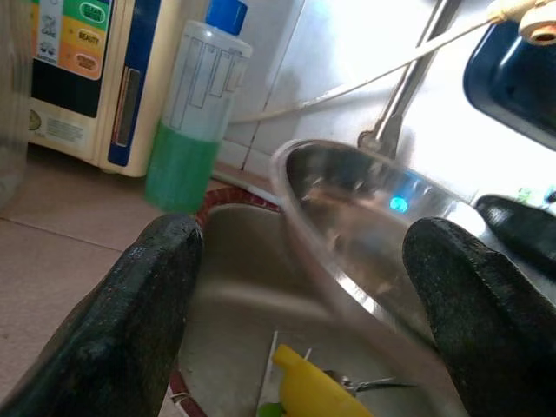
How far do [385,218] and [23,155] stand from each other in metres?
0.27

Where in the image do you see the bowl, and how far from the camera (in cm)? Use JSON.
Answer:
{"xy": [365, 200], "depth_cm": 21.5}

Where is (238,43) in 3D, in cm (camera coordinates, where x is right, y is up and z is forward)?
(-3.4, 14.3, 29.2)

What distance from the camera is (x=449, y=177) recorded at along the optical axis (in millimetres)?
570

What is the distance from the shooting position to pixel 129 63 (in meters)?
0.29

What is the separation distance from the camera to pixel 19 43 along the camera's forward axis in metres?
0.22

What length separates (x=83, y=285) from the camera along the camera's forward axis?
0.752 ft

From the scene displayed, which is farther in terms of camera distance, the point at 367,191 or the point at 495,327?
the point at 367,191

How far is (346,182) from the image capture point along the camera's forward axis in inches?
8.46

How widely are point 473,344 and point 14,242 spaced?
27.9 centimetres

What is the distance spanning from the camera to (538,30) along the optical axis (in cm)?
29.6

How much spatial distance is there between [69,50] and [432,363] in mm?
329

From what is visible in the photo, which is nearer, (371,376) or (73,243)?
(73,243)

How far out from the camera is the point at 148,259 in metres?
0.07

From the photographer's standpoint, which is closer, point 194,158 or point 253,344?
point 194,158

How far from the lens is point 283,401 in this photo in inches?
13.50

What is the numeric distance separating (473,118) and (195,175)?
44.1 centimetres

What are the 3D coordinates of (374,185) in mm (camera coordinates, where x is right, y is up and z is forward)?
(62, 16, 223)
